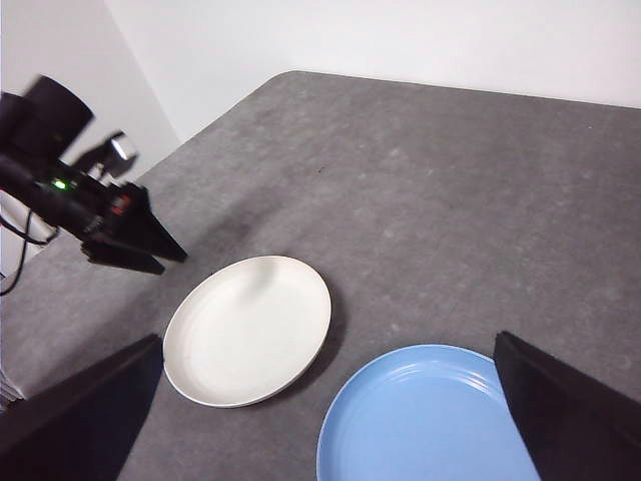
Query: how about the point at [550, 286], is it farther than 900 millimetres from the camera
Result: no
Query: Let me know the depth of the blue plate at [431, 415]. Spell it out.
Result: four hundred thirteen millimetres
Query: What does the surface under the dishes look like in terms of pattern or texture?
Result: It has a mottled, slightly speckled look.
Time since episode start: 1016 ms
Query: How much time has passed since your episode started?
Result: 1016 ms
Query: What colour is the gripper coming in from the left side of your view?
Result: Mostly black
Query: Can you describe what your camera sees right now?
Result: I'm looking down at a dark grey surface with a white oval dish and a blue round dish on it. A black robotic gripper reaches in from the left, and two dark, blurry fingers show at the lower edges of my view. Behind the surface there is a plain white wall.
